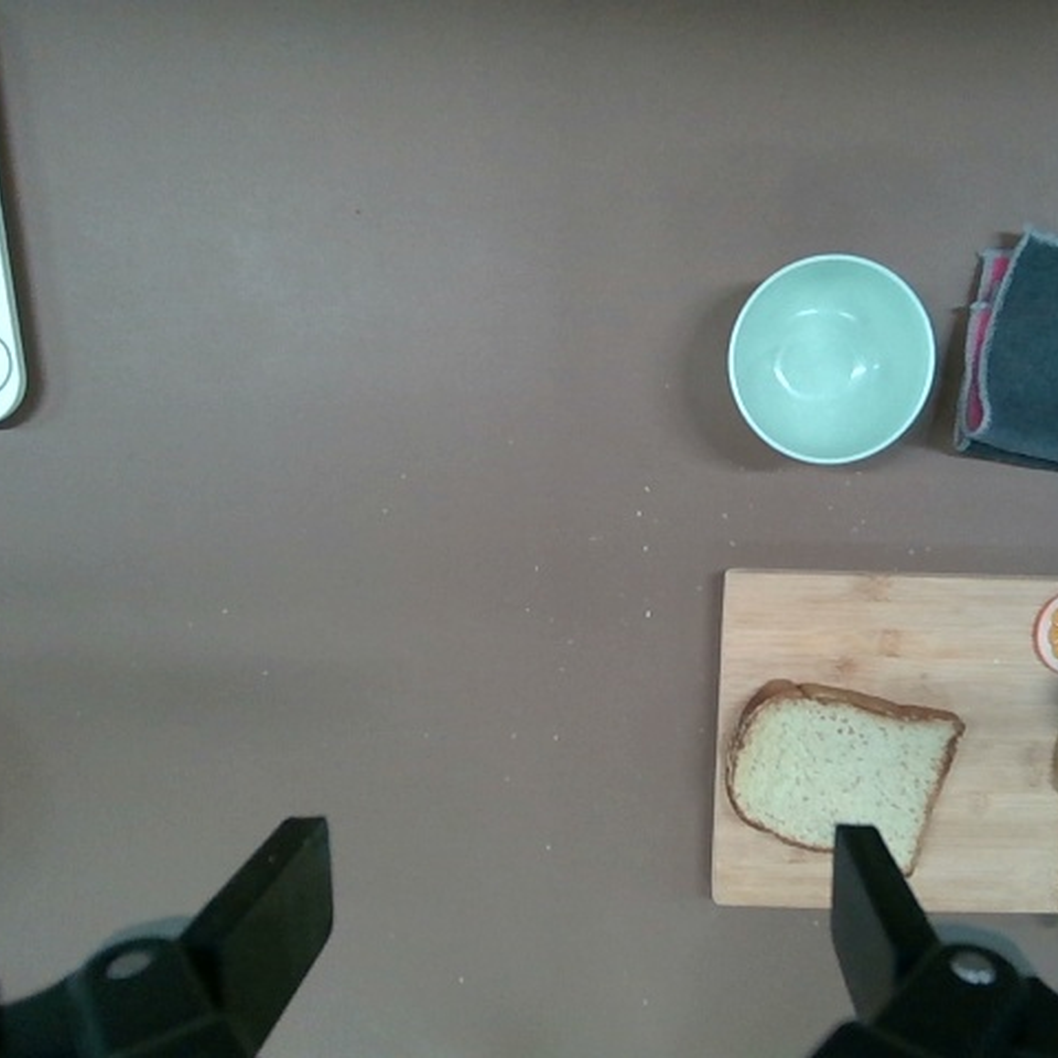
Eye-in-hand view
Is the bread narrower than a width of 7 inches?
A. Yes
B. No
A
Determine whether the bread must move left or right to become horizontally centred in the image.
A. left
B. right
A
